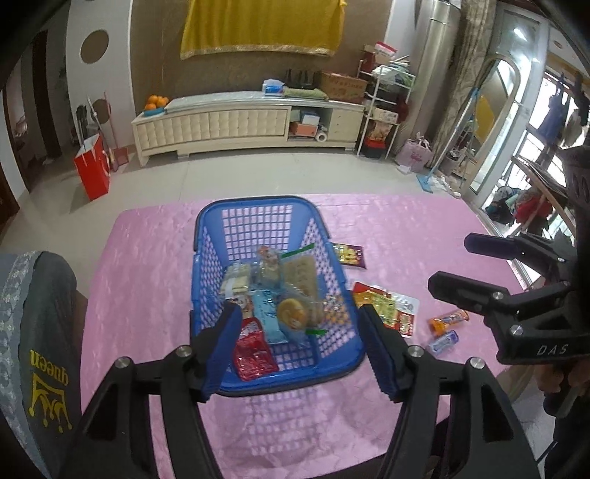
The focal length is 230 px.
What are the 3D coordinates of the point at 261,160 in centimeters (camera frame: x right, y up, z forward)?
(-25.3, 59.4, 145.7)

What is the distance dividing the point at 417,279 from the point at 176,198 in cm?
121.4

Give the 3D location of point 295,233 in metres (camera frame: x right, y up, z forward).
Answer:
(-0.005, 0.024, 0.380)

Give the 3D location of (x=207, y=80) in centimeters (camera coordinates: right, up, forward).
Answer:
(-69.4, 126.6, 127.0)

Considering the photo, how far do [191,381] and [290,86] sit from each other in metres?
1.859

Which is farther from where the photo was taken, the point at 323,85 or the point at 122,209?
the point at 323,85

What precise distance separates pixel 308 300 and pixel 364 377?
152mm

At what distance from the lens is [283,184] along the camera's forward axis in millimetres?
1314

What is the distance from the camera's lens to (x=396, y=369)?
68 mm

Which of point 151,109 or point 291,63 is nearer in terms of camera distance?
point 151,109

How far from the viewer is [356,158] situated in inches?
65.85

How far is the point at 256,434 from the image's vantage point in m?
0.222

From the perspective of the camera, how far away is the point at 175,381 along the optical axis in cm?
5.7

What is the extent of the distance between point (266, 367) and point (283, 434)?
10.5 centimetres

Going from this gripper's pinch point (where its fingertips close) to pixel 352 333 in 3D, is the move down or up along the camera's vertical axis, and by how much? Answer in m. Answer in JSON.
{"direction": "down", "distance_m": 0.058}

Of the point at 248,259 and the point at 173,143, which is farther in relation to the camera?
the point at 173,143

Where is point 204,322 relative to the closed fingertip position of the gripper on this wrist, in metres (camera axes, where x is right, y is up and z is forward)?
(-0.104, -0.050, 0.096)

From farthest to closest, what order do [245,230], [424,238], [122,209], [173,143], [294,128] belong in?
1. [294,128]
2. [173,143]
3. [122,209]
4. [424,238]
5. [245,230]

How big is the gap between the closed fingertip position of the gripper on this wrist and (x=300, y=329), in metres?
0.179

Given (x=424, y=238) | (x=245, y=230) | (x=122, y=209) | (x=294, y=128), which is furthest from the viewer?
(x=294, y=128)

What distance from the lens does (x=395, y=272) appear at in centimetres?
43.4

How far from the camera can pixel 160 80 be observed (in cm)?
113.1

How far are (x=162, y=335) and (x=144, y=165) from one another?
5.143 feet

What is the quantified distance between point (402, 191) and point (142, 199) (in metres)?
1.729

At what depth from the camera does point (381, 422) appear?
24.4 cm

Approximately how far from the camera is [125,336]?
273 millimetres

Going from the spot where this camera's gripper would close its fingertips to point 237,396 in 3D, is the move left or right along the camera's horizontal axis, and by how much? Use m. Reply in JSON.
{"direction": "left", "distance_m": 0.053}
